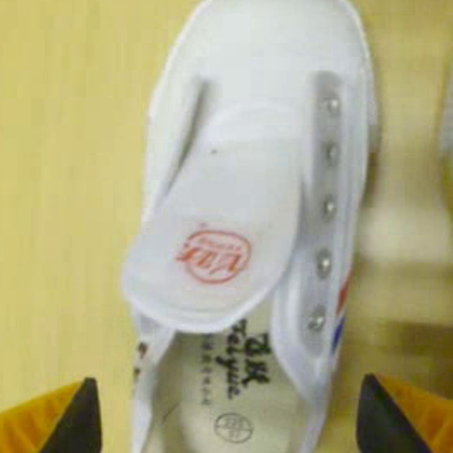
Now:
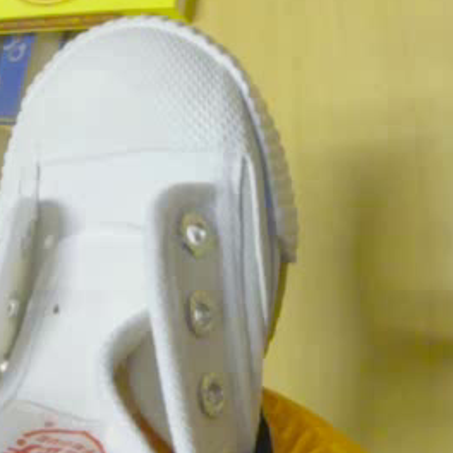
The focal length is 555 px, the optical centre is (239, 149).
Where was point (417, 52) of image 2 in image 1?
out of view
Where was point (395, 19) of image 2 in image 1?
out of view
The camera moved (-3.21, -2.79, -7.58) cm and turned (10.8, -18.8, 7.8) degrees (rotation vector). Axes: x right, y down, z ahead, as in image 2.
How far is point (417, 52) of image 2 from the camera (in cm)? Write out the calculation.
Match in image 1: out of view, so can't triangulate
Depth ≈ 33.9 cm
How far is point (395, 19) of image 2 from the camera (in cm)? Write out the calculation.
Match in image 1: out of view, so can't triangulate
Depth ≈ 35.4 cm
